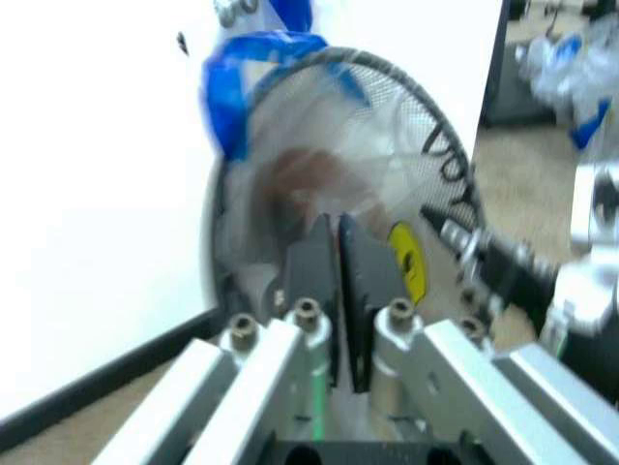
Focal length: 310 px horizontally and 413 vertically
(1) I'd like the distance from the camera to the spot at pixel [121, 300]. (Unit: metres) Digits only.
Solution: 0.503
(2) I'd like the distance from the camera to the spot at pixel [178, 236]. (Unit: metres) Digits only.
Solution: 0.504
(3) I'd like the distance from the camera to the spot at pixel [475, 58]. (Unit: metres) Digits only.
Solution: 0.657
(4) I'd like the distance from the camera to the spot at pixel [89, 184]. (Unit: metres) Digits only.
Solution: 0.415
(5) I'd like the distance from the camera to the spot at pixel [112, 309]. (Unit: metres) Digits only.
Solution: 0.502
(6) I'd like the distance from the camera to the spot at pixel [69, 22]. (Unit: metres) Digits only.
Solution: 0.343
